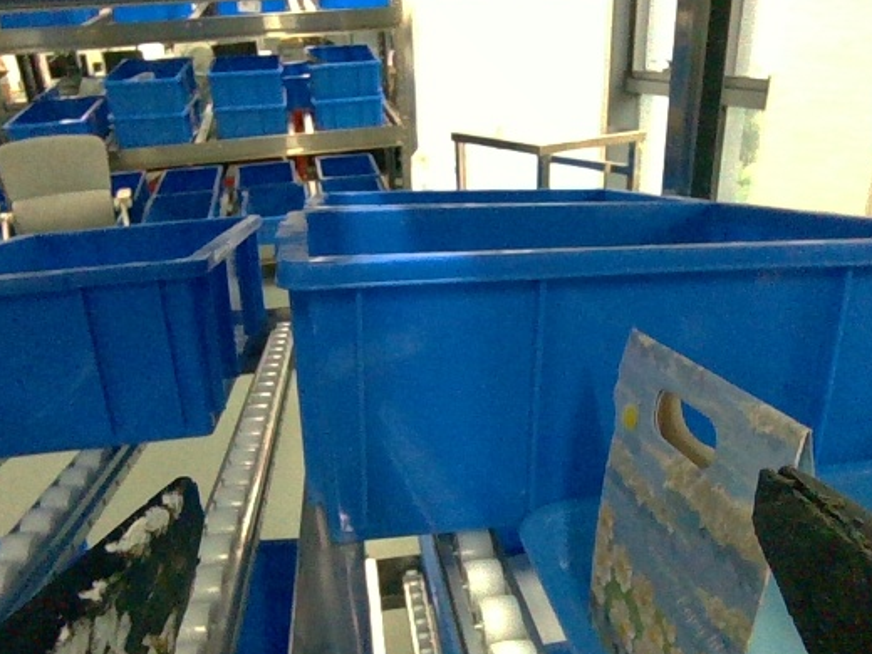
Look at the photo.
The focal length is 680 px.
| TCP to the big blue bin seen at [467, 326] along tool axis (cm) | 24.6 |
